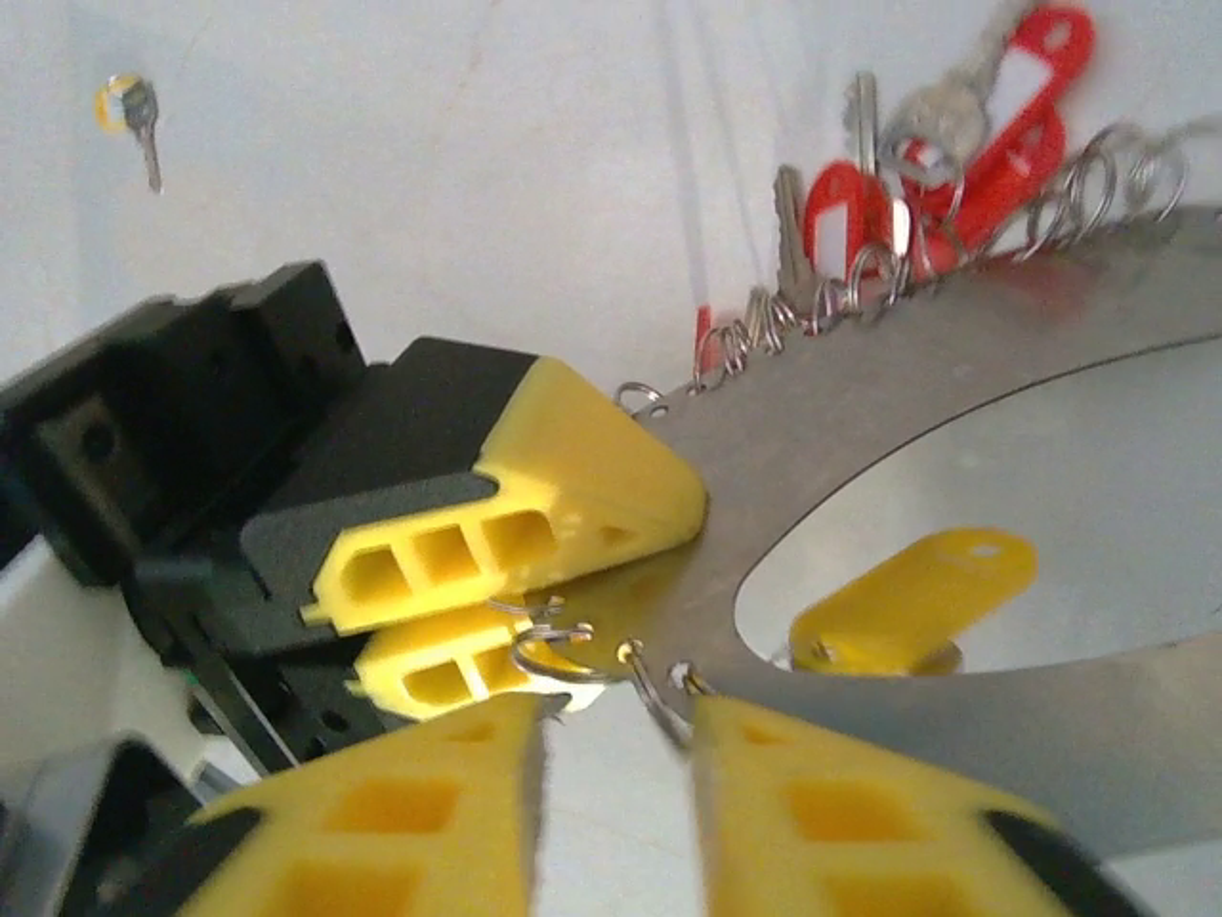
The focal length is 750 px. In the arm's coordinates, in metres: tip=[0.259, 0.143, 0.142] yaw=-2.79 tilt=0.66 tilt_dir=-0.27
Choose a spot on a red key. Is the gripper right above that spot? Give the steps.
Red key: at (1051, 48)
Where the gripper would land: (871, 541)
Offset right in the picture ≈ 0.036 m
Offset up in the picture ≈ 0.118 m
Picture right, in the arm's axes = (cos(yaw), sin(yaw)) = (cos(-2.79), sin(-2.79)) = (-0.939, -0.344)
Picture up, in the arm's axes = (-sin(yaw), cos(yaw)) = (0.344, -0.939)
Move = offset right × picture right + offset up × picture up = 0.036 × (-0.939, -0.344) + 0.118 × (0.344, -0.939) = (0.007, -0.123) m
Goal = tip + move = (0.259, 0.143) + (0.007, -0.123) = (0.266, 0.020) m
Length of the move = √(0.007² + (-0.123)²) = 0.123 m
Lined up (within 0.02 m)? 0.123 ≥ 0.02, so no
